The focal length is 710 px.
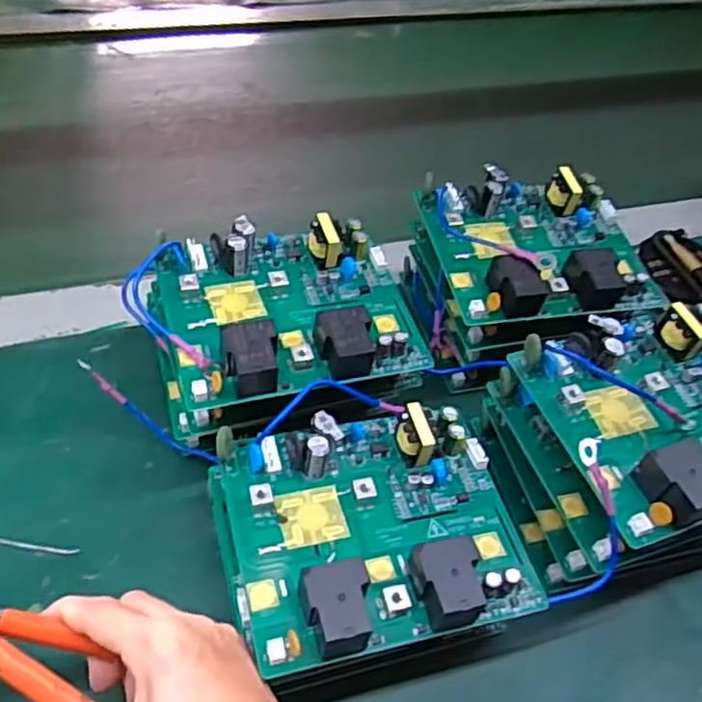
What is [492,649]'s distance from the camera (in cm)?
34.7

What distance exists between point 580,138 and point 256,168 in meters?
0.293

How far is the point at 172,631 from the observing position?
26.0 cm

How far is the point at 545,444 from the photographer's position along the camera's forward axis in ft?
1.209

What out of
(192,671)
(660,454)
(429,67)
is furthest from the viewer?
(429,67)

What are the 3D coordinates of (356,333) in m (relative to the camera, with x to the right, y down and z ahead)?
(0.003, -0.009, 0.355)

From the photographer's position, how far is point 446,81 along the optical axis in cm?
74.3

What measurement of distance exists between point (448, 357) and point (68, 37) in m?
0.539

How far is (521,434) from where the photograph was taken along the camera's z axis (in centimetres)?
37.2

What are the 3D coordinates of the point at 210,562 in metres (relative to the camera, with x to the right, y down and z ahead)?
(-0.071, 0.108, 0.360)

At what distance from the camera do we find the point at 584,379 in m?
0.368

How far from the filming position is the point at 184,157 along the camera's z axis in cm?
60.2

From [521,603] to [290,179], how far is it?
16.88 inches

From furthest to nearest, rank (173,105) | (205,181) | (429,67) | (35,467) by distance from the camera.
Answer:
1. (429,67)
2. (173,105)
3. (205,181)
4. (35,467)

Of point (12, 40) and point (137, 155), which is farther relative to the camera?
point (12, 40)

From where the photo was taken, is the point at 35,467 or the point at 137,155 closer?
the point at 35,467

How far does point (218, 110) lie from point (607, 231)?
391 mm

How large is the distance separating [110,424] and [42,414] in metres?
0.041

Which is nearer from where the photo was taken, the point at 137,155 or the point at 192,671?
the point at 192,671

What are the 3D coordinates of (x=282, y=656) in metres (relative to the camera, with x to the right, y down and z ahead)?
(-0.028, 0.122, 0.283)

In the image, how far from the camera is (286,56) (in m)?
0.752

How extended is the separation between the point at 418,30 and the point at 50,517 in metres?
0.674

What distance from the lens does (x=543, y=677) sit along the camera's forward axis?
0.337m
